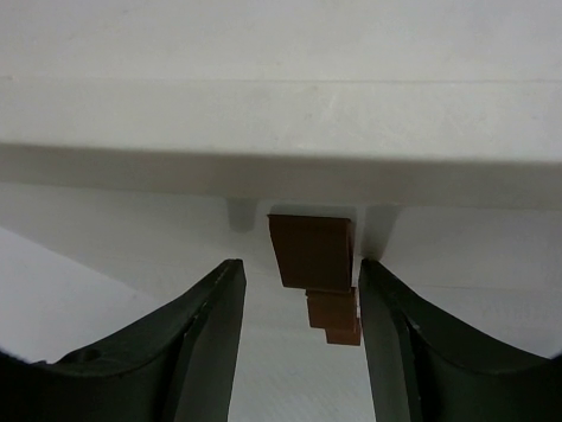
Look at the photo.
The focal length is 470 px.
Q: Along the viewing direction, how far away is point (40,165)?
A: about 4.1 in
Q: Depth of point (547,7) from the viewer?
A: about 3.5 in
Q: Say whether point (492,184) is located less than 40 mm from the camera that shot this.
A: no
